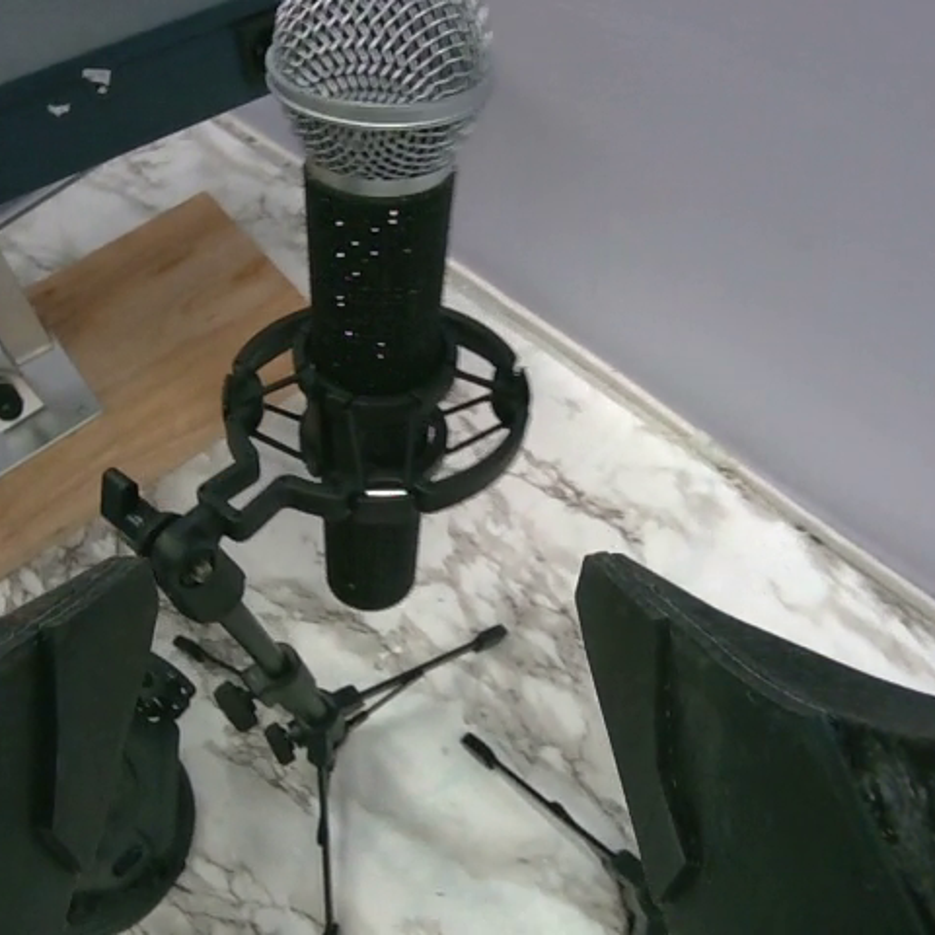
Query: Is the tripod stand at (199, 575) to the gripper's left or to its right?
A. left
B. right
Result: A. left
